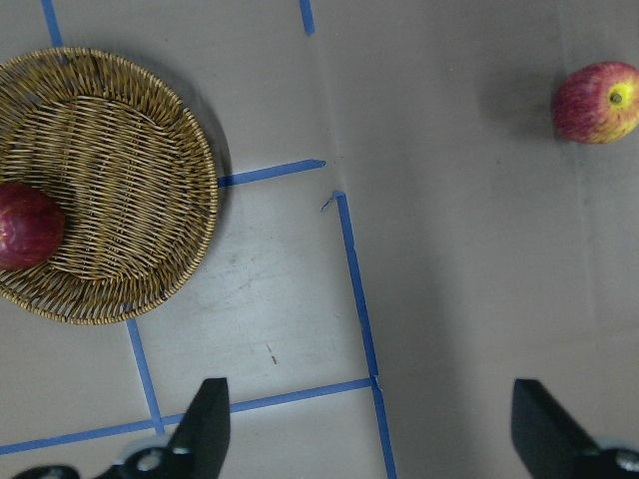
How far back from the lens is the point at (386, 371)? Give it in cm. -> 49.0 centimeters.
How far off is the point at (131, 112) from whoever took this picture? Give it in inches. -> 17.5 inches.
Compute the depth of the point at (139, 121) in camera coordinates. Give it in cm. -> 44.4 centimeters.
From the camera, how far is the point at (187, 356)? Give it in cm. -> 48.4 centimeters.
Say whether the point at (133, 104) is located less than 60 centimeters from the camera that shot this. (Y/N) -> Y.
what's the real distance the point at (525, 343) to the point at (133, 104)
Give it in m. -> 0.464 meters.
